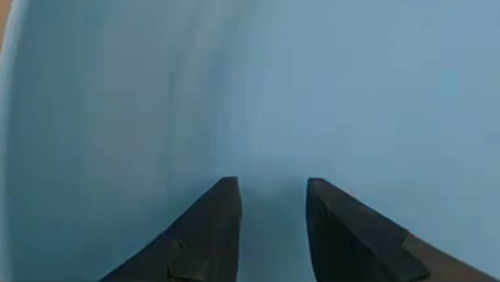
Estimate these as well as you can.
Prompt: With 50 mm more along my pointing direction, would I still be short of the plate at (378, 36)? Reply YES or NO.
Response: NO

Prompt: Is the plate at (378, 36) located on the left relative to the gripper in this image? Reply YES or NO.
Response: NO

